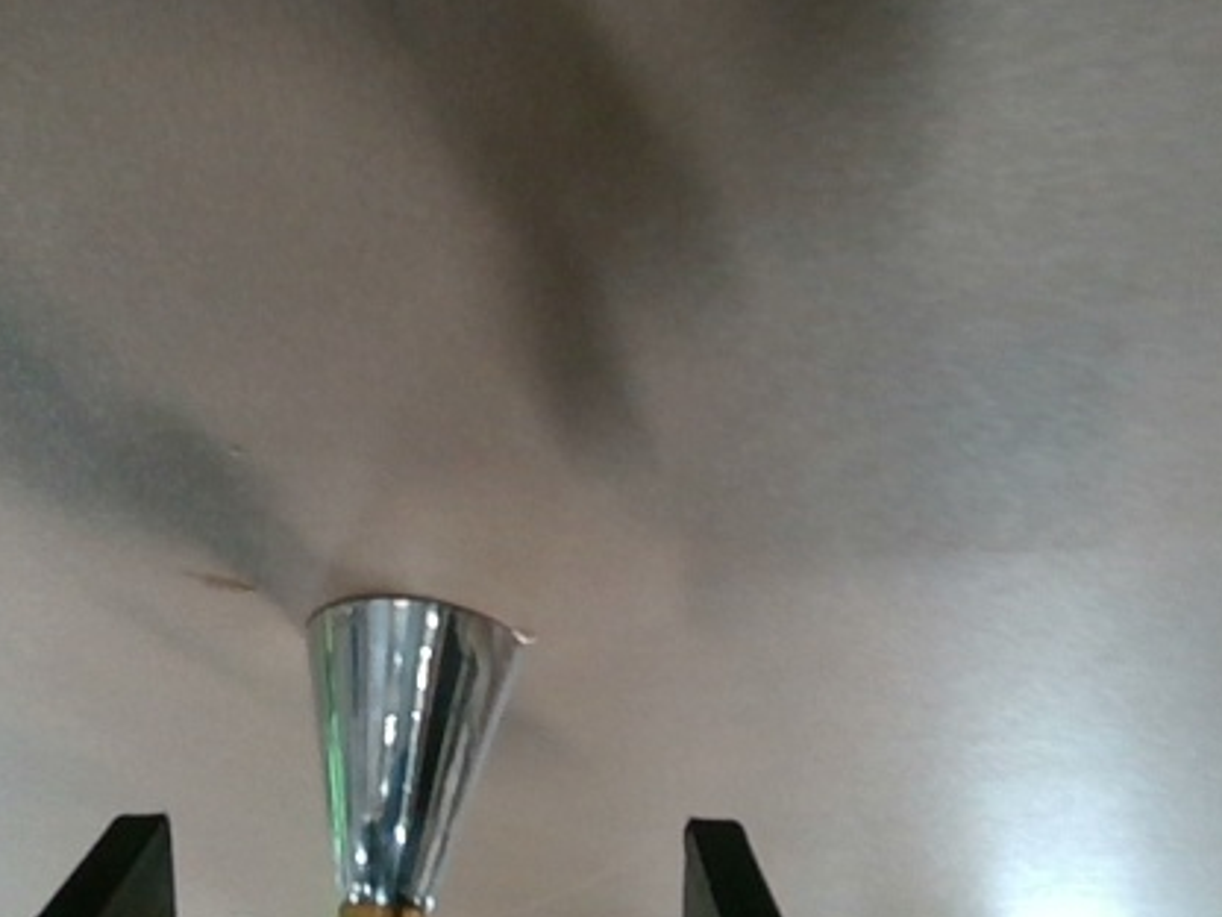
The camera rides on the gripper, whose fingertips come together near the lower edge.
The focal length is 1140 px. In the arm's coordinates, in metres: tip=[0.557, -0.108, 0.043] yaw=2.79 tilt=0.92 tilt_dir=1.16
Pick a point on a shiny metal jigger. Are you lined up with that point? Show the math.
Shiny metal jigger: at (403, 715)
Going straight down, the gripper lands at: (454, 577)
Gap right in the picture ≈ -0.008 m
Gap up in the picture ≈ -0.019 m
Picture right, in the arm's axes = (cos(yaw), sin(yaw)) = (cos(2.79), sin(2.79)) = (-0.939, 0.344)
Picture up, in the arm's axes = (-sin(yaw), cos(yaw)) = (-0.344, -0.939)
Move = gap right × picture right + gap up × picture up = -0.008 × (-0.939, 0.344) + (-0.019) × (-0.344, -0.939) = (0.014, 0.015) m
Target = tip + move = (0.557, -0.108) + (0.014, 0.015) = (0.571, -0.093) m
Length of the move = √(0.014² + 0.015²) = 0.021 m
Lined up (within 0.02 m)? 0.021 ≥ 0.02, so no
